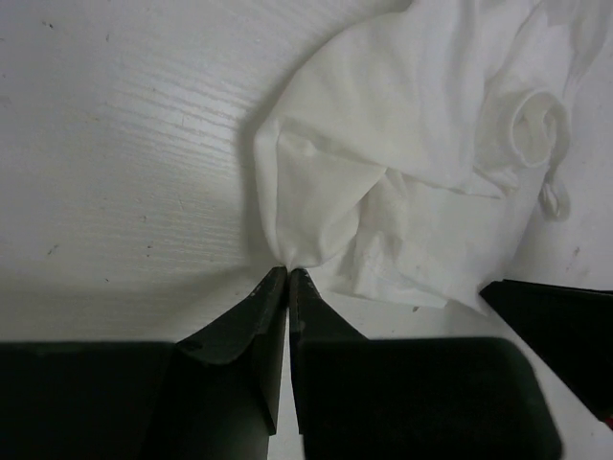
Of point x=387, y=130 and point x=151, y=235, the one in front from the camera's view is point x=151, y=235.
Of point x=212, y=41 and point x=397, y=331, the more remote from the camera is point x=397, y=331.
From the camera's viewpoint, the farther of point x=602, y=310 and point x=303, y=192 is point x=602, y=310.
The depth of point x=183, y=303 is 14 centimeters.
The real-world distance between point x=303, y=192 and point x=397, y=331 is approximately 11 centimeters.
